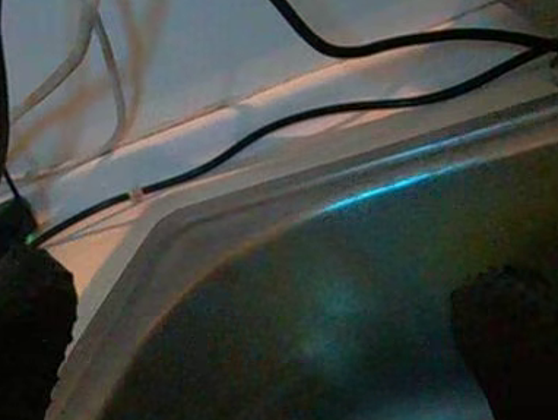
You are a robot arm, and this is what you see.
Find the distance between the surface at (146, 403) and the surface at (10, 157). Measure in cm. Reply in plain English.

Straight-line distance, the surface at (146, 403) to the surface at (10, 157): 28.4 centimeters.

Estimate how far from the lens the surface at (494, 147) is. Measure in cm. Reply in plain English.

The surface at (494, 147) lies at roughly 30.1 centimeters from the camera.

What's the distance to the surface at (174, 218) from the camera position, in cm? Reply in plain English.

From the lens, the surface at (174, 218) is about 37.5 centimeters away.

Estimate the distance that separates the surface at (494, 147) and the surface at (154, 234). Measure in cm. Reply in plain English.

As the crow flies, the surface at (494, 147) to the surface at (154, 234) is 20.4 centimeters.

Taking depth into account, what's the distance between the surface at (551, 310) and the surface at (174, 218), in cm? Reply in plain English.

The surface at (551, 310) and the surface at (174, 218) are 31.2 centimeters apart.

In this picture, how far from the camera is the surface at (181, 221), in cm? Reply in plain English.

The distance between the lens and the surface at (181, 221) is 36.9 centimeters.

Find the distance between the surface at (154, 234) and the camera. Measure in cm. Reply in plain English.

Measured from the camera, the surface at (154, 234) is 36.9 centimeters away.

